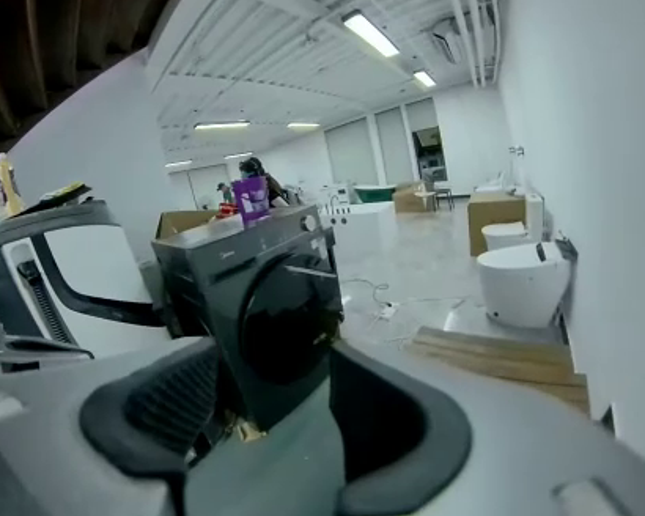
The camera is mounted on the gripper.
Question: Is the surface at (x=178, y=217) nearer to the camera than the washing machine, or the other way round?
Answer: The washing machine.

Question: What's the camera depth reading for the surface at (x=379, y=134) (m)?
Answer: 5.15 meters, roughly.

